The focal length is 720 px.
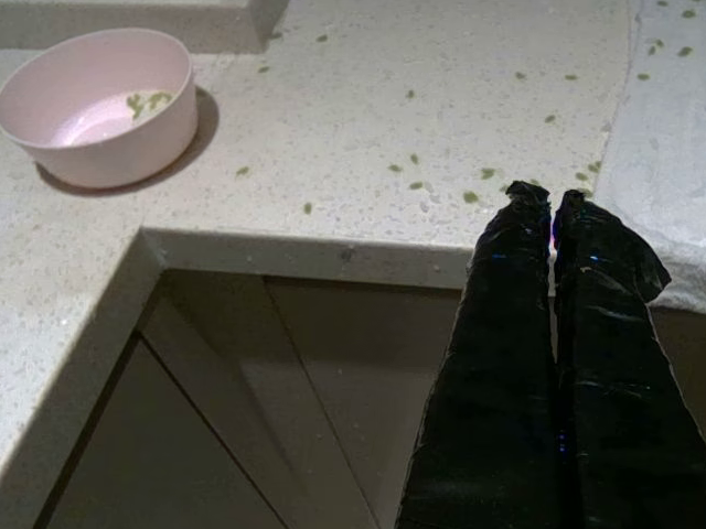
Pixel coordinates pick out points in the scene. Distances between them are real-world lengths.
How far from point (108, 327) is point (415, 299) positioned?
18.0 centimetres

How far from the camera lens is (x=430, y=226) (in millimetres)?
421

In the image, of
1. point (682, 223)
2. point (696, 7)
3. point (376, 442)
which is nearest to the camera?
point (682, 223)

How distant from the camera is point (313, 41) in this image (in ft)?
1.843

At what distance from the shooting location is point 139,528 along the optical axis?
1.664ft

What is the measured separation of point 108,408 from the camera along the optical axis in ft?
1.566

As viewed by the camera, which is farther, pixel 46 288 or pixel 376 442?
pixel 376 442

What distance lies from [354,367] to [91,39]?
0.966ft

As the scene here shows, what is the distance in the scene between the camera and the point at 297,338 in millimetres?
547

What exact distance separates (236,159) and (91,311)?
0.133 meters

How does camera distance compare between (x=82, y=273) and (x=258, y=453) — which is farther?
(x=258, y=453)

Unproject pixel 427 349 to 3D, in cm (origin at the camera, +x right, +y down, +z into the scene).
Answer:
(5.4, 6.1, 51.3)

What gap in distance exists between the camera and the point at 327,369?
0.577m

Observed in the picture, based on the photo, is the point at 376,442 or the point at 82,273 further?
the point at 376,442

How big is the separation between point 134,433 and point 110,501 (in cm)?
4.5

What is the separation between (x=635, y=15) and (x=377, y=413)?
38.6cm

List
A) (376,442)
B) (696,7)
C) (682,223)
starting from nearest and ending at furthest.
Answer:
(682,223)
(696,7)
(376,442)

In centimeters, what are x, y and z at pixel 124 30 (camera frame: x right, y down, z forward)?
(-15.1, -15.8, 51.8)

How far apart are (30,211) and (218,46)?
182 millimetres

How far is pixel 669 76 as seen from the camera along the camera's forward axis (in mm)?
462

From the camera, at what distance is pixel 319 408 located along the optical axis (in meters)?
0.642

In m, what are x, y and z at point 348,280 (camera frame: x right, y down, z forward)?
(-0.001, 0.010, 0.461)

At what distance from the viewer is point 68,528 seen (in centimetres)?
44.2
